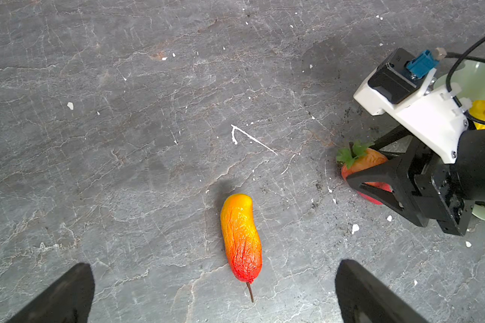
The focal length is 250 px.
To grasp the long fruit at (242,243), what opening width is needed? Reply in plain English. Answer: The estimated width of the long fruit at (242,243) is 3.7 cm.
Actual length of the long fruit at (242,243), please. Reply in plain English. Answer: The object referred to as the long fruit at (242,243) is roughly 11.1 cm long.
Let me know the depth of the long fruit at (242,243). Reply in plain English. Answer: The depth at the long fruit at (242,243) is 25.4 cm.
